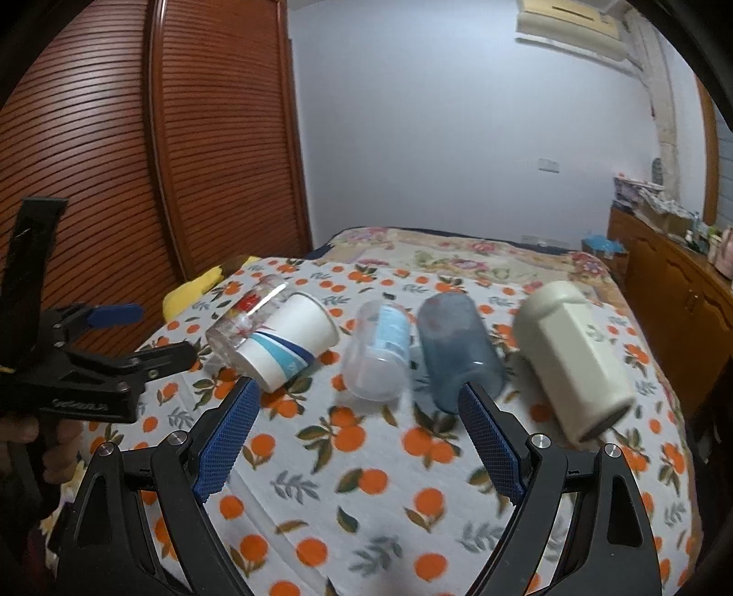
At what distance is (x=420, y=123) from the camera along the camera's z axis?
175.2cm

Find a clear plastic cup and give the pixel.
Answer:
(380, 353)

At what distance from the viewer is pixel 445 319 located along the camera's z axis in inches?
9.39

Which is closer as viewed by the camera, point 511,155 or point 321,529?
point 321,529

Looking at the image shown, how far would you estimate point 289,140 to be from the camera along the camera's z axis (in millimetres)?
1138

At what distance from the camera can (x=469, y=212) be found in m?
1.994

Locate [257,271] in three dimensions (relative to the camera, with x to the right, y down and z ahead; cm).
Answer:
(-18.6, -6.1, 49.3)

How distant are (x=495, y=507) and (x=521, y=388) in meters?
0.125

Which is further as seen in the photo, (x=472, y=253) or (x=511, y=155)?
(x=511, y=155)

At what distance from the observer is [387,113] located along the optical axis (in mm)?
1788

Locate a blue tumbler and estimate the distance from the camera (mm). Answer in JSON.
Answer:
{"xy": [458, 351], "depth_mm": 206}

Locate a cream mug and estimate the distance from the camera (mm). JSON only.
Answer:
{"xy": [577, 358], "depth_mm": 169}

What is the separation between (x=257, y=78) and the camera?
0.839 m

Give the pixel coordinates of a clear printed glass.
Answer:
(243, 316)

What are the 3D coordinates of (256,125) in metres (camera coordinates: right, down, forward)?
(-0.420, -0.733, 0.931)

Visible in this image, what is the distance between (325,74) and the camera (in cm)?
172.7

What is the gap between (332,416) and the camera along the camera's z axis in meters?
0.230

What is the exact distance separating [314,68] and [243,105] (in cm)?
147.9

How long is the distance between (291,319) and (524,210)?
2.181m

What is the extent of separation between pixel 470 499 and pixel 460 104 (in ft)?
7.273

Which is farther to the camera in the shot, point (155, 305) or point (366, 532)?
point (155, 305)
